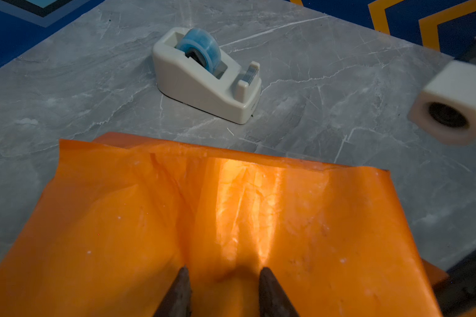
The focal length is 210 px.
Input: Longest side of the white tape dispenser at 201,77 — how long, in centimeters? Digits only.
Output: 11.8
